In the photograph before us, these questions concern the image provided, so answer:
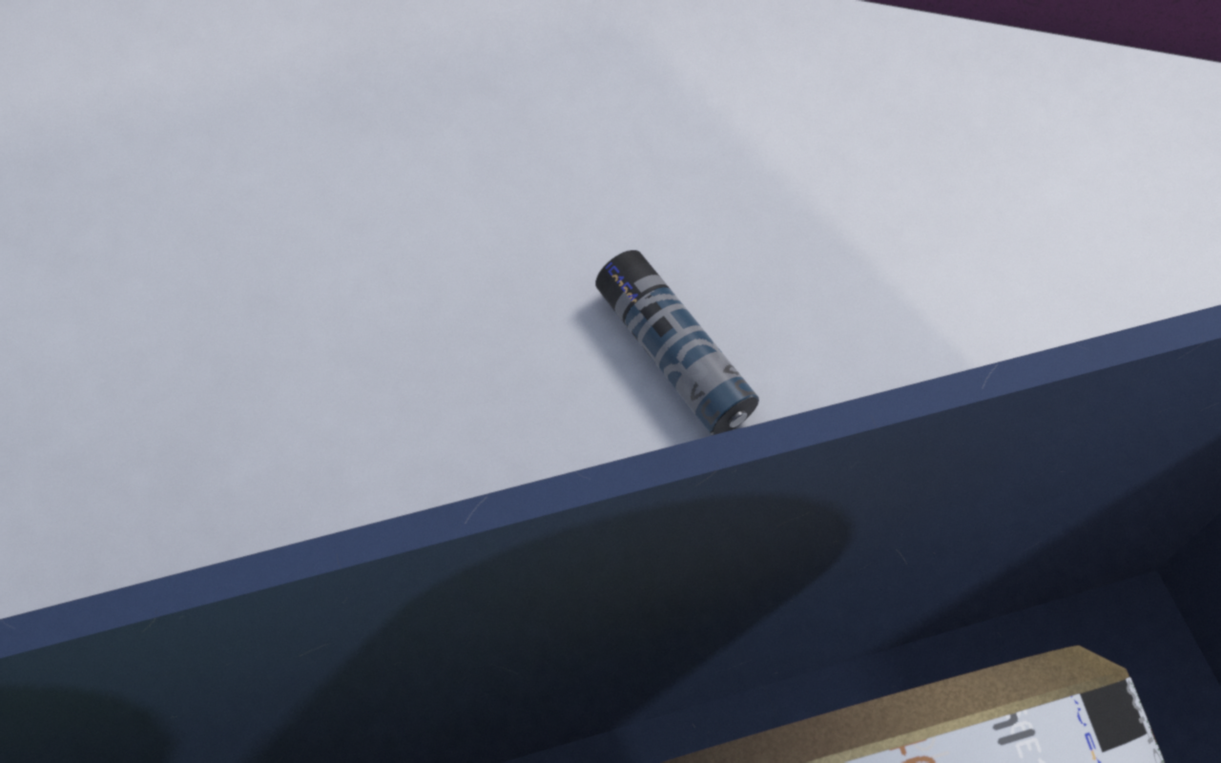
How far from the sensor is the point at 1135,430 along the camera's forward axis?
0.625ft

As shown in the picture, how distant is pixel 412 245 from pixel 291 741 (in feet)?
0.501

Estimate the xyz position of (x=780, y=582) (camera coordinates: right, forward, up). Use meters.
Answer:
(0.028, 0.204, -0.033)

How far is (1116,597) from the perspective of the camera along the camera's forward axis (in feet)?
0.895

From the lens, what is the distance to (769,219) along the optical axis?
32.7 centimetres

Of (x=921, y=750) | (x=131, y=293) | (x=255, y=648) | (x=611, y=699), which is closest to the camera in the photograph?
(x=921, y=750)

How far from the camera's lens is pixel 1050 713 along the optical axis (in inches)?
4.95

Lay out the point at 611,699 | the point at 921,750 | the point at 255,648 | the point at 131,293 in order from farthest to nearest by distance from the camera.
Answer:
the point at 131,293 > the point at 611,699 > the point at 255,648 > the point at 921,750

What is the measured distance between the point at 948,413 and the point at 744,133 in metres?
0.194

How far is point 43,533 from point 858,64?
0.816ft

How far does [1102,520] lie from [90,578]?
0.212 metres

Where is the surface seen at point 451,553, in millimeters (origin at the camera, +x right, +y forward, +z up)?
(-20, 155, -22)

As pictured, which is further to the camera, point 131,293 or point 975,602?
point 131,293

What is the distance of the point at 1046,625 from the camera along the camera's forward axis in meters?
0.269

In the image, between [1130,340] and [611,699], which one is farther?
[611,699]

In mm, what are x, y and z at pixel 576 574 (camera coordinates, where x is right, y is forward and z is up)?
(-5, 174, -27)

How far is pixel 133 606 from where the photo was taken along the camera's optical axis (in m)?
0.146

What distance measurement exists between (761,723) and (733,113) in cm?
17.1

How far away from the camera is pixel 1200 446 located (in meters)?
0.207

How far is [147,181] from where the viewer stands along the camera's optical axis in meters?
0.330

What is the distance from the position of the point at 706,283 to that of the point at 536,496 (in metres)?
0.170

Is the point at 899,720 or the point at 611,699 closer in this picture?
the point at 899,720

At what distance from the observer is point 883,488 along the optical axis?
18.0 centimetres
